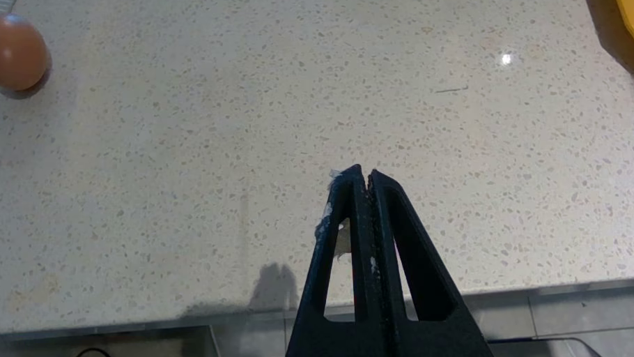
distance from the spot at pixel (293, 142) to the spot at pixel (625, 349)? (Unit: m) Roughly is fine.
1.12

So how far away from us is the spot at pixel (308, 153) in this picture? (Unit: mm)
330

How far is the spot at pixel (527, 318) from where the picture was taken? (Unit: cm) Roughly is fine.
106

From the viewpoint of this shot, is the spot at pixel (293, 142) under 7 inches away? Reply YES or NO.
NO

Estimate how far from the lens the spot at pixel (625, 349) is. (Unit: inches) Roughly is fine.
41

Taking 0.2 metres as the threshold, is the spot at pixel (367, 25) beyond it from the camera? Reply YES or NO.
YES

